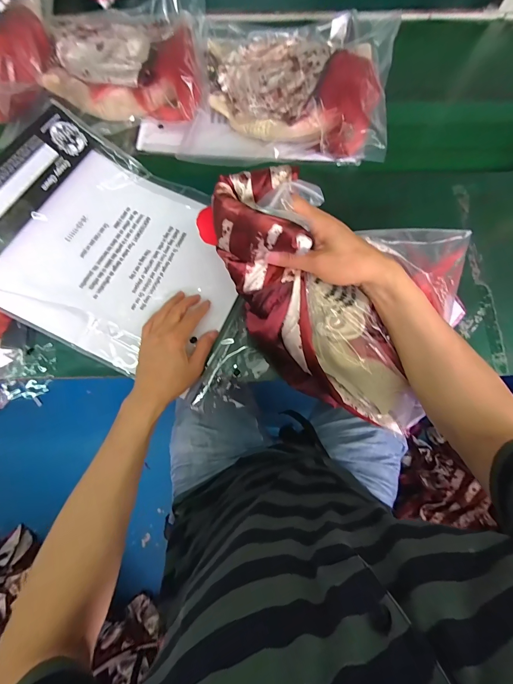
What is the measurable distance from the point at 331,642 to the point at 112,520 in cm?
24.3

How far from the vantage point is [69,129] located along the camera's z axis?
1.505 feet

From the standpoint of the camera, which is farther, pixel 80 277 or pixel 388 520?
pixel 80 277

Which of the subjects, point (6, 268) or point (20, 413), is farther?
point (20, 413)

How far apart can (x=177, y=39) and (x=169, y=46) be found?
0.055 feet

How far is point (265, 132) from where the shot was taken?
504mm

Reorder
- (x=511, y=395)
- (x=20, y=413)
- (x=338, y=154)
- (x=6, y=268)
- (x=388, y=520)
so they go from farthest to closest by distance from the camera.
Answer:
1. (x=20, y=413)
2. (x=338, y=154)
3. (x=6, y=268)
4. (x=511, y=395)
5. (x=388, y=520)

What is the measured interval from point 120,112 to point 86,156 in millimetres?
124

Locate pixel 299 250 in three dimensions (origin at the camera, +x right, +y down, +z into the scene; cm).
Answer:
(4.4, -9.6, 31.8)

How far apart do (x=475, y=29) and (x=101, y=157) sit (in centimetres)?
84.1

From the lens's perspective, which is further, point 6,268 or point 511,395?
point 6,268

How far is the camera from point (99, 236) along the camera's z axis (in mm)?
480

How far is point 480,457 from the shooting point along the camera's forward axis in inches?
14.45

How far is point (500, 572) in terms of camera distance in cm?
22.8

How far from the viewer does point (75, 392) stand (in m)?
1.193

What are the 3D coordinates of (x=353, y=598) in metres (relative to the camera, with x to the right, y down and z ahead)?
(0.059, 0.154, 0.207)

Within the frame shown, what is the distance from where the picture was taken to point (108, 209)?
1.614 feet

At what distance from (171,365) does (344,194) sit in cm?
44.1

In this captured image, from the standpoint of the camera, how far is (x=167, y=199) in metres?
0.507

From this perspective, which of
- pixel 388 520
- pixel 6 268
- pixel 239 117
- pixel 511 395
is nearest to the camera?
pixel 388 520

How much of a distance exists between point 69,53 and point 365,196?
22.57 inches

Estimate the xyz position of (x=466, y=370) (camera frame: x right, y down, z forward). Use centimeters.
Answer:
(23.2, 2.9, 35.4)

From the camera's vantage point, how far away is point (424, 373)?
374mm
